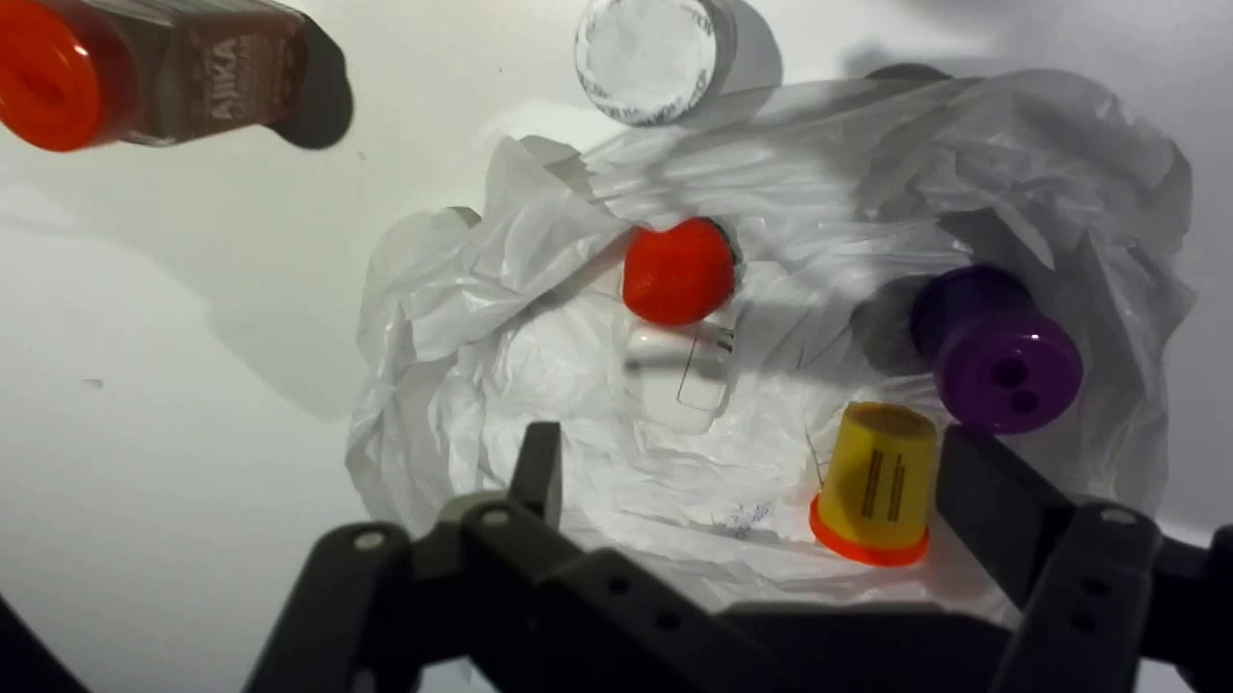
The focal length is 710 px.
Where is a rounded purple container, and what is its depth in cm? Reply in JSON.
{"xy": [1004, 357], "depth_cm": 23.9}
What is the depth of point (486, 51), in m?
0.282
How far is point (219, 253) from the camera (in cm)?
34.8
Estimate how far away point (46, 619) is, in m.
0.527
